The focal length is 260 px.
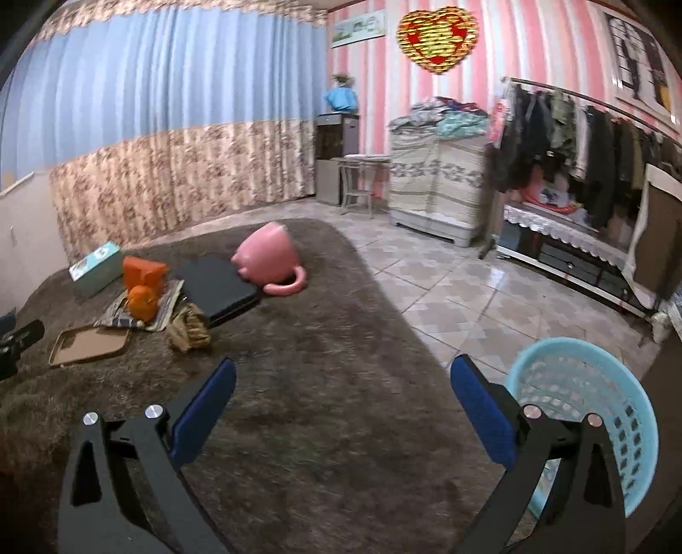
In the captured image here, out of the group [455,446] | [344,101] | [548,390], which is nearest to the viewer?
[455,446]

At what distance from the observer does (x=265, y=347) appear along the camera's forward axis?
243 mm

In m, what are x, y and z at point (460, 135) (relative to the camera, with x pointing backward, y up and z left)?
(-1.454, 0.977, -0.800)

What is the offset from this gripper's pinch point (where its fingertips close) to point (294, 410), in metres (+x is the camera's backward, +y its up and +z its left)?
(-0.053, -0.063, 0.037)

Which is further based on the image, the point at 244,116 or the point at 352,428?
the point at 244,116

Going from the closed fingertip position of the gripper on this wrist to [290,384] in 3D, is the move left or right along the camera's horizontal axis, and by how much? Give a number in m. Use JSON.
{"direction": "left", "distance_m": 0.044}

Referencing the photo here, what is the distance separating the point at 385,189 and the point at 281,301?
2.364 m

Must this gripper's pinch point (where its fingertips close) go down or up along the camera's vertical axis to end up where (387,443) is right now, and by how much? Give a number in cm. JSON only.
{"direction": "down", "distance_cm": 7.8}

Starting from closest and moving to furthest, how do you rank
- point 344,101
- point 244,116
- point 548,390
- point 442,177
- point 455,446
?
1. point 455,446
2. point 548,390
3. point 442,177
4. point 244,116
5. point 344,101

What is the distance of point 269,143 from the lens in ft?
7.885

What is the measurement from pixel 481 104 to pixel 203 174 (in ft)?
8.375

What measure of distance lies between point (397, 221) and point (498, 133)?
1.100 meters

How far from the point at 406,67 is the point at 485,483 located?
9.337ft

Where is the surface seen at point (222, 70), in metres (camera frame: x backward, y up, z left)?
(-1.685, 1.970, 1.119)

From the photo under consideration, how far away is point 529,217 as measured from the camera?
1434mm

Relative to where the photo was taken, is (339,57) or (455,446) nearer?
(455,446)

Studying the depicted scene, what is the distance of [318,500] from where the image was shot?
12.2cm

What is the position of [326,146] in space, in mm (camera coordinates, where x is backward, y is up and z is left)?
(-2590, 1450, 168)

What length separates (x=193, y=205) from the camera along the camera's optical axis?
2.134m

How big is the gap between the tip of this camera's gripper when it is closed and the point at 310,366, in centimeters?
10.6

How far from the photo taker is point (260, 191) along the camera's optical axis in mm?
2594

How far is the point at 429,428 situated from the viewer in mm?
164

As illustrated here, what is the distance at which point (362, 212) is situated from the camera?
2504 millimetres

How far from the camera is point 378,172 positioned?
2391 mm

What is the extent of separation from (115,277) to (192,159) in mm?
2160

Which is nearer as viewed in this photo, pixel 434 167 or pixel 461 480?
pixel 461 480

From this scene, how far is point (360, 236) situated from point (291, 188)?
1325mm
